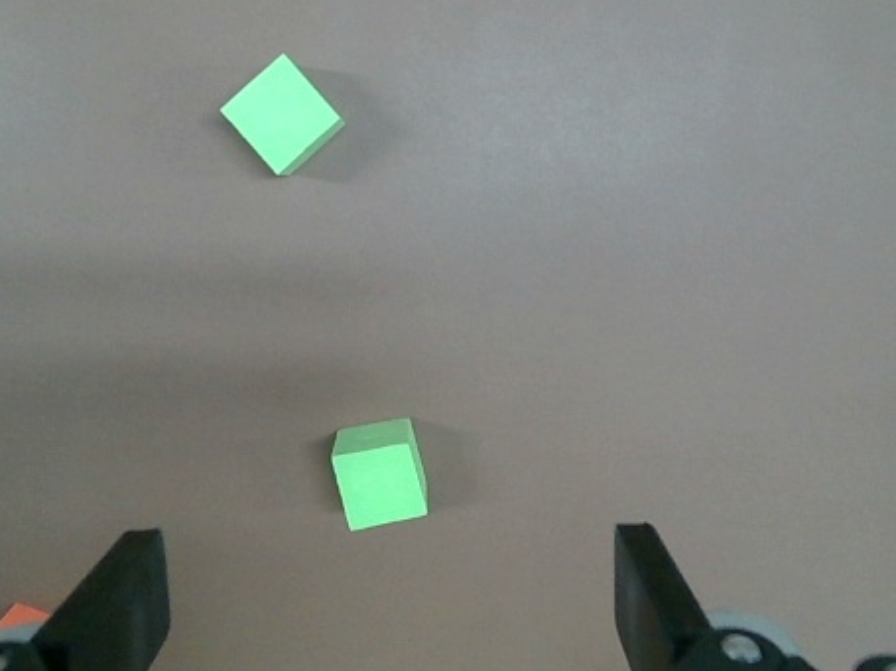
**How far are the fingers' ends from the green block @ (278, 113)?**
41.2 cm

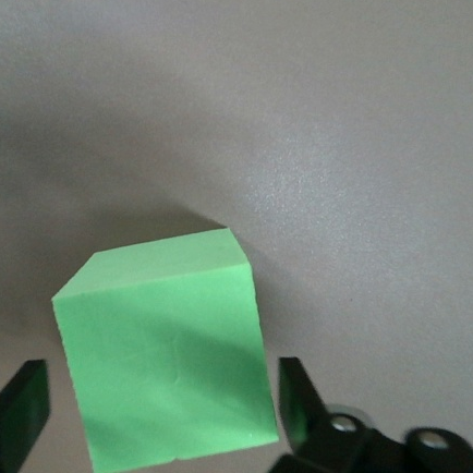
**How far are the fingers' ends from the bright green block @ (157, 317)?**
5.0 cm

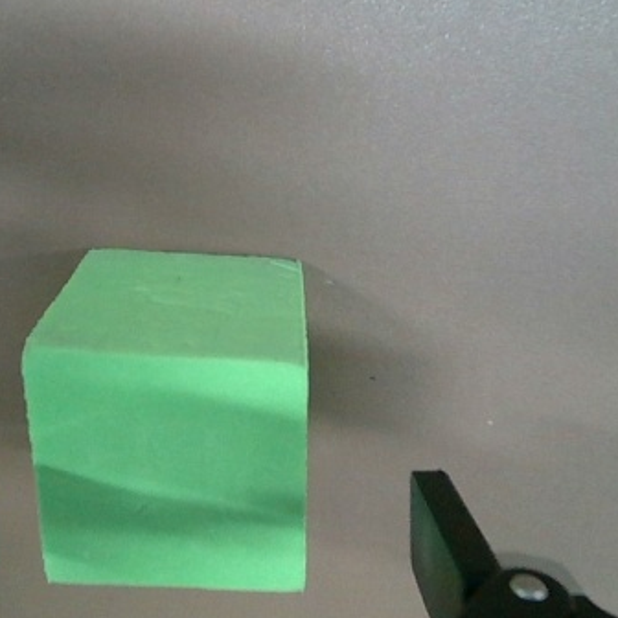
**How far are the fingers' ends from the bright green block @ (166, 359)?**
3.9 cm

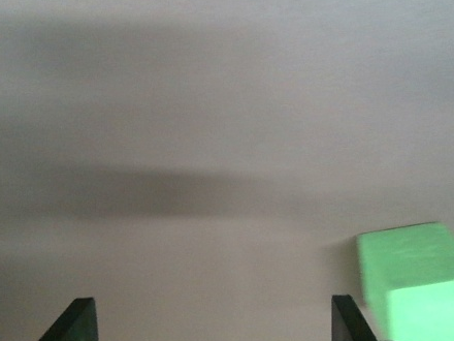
**How far are the fingers' ends from the bright green block?**
14.3 cm

